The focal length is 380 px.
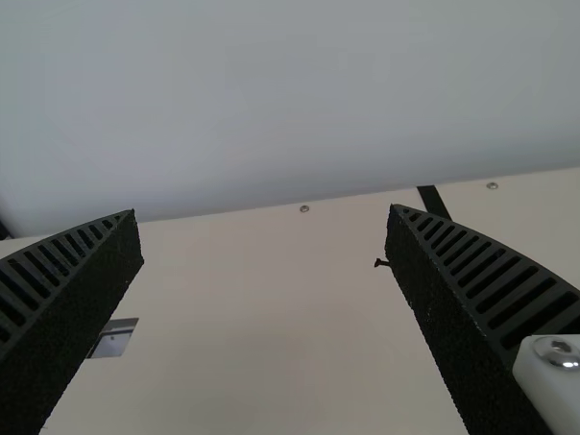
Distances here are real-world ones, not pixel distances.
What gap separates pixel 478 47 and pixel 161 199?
52.1 cm

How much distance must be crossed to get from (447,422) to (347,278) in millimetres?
174

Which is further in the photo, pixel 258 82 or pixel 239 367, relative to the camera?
pixel 258 82

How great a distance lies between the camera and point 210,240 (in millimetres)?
529

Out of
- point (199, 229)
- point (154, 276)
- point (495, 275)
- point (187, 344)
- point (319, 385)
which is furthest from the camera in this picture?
point (199, 229)

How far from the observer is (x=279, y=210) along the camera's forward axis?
0.555 m

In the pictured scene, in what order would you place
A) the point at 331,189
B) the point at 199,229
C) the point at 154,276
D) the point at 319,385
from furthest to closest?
1. the point at 331,189
2. the point at 199,229
3. the point at 154,276
4. the point at 319,385

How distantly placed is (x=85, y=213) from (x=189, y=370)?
434 mm

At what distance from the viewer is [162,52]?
50.8 centimetres

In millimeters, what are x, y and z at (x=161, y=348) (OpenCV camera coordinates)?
(-135, 138, 393)

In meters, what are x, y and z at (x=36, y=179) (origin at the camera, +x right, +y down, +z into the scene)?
(-0.434, -0.066, 0.637)

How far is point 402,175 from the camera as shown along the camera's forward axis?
1.925ft

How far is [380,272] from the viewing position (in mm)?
422

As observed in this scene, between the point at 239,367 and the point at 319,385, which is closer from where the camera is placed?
the point at 319,385

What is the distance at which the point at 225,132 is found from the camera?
0.567 metres

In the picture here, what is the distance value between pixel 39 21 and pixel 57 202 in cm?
29.8

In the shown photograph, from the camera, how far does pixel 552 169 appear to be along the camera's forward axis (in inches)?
22.29

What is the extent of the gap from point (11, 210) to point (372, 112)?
0.659 metres

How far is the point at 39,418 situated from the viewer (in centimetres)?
7.4

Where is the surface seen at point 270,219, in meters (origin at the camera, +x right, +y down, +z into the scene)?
(-0.028, 0.003, 0.541)

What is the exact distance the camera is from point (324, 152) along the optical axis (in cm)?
57.7

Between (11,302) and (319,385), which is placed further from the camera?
(319,385)

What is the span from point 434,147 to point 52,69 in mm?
563
